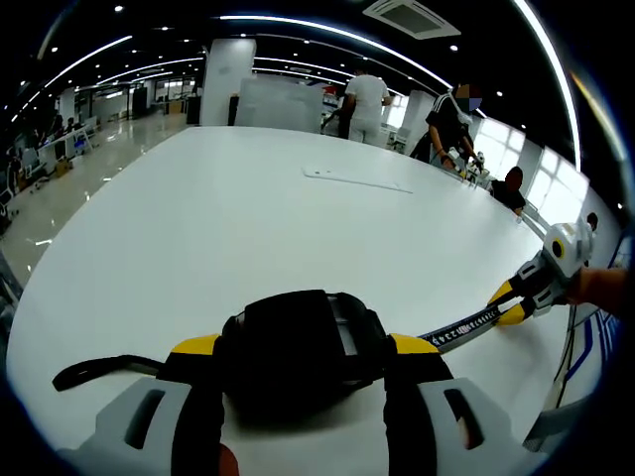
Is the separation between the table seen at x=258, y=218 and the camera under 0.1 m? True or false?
false

